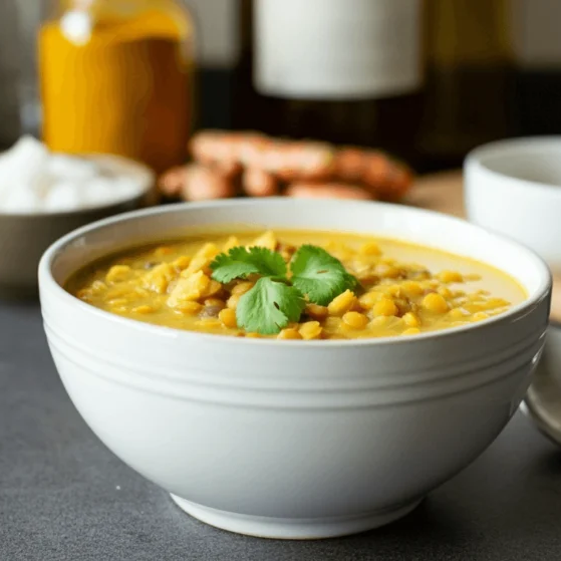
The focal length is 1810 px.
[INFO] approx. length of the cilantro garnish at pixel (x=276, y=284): 4.4 cm
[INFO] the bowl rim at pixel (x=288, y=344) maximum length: 14.9 cm
